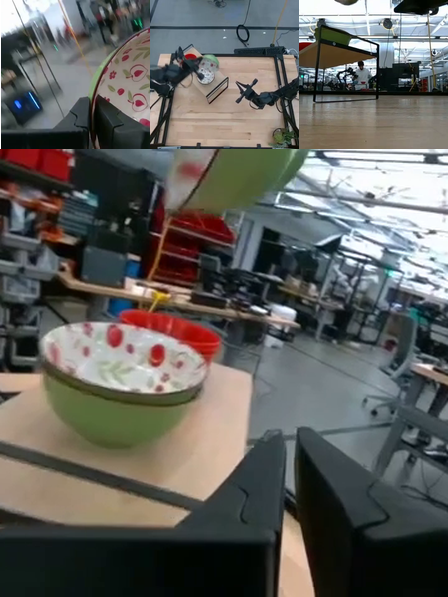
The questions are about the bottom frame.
At what distance from the camera does point x=31, y=310 appear?
[1] 846 cm
[2] 410 cm
[3] 199 cm
[4] 1746 cm

3

what's the real distance point x=98, y=196 to point x=352, y=464
[1] 1053 cm
[2] 485 cm

2

Which one is farther, camera-wise: point x=98, y=295 or point x=98, y=196?
[1] point x=98, y=196
[2] point x=98, y=295

1

What's the camera depth reading for point x=185, y=538?
[1] 7 cm
[2] 3 cm
[3] 16 cm
[4] 2 cm

2

Give me the depth of point x=385, y=290.
[1] 1047 cm
[2] 515 cm
[3] 2130 cm
[4] 253 cm

2

Assess if point x=297, y=571 is at a larger distance from the camera than point x=352, y=464.
[1] Yes
[2] No

1

Measure point x=31, y=310 to point x=98, y=295, straight line.
[1] 173 cm
[2] 61 cm
[3] 103 cm
[4] 37 cm

4

